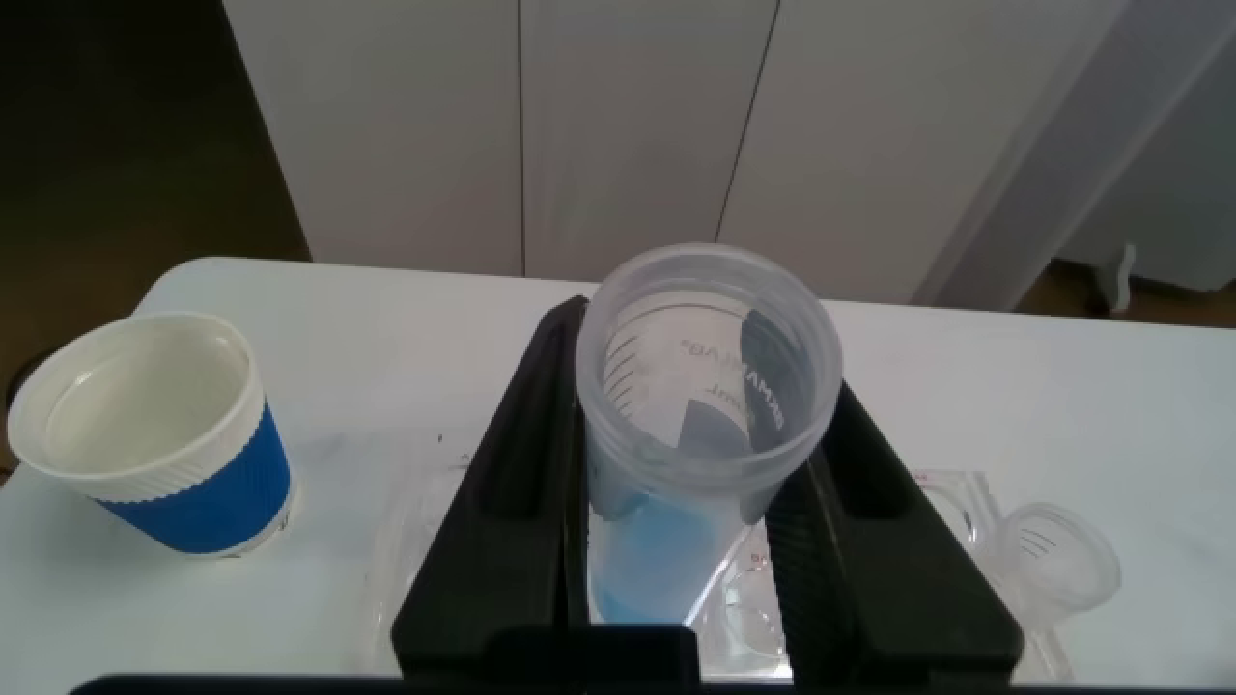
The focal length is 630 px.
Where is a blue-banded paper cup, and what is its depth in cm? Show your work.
Position in the image: (140, 416)
Edges: (117, 515), (228, 325)
Size in the image = sqrt((228 - 117)^2 + (515 - 325)^2) = 220 px
Real size ≈ 7.8 cm
Depth = focal length * real size / size in the image = 630 * 7.8 / 220 = 22.3 cm
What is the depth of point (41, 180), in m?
1.61
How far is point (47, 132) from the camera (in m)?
1.75
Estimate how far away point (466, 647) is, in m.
0.06
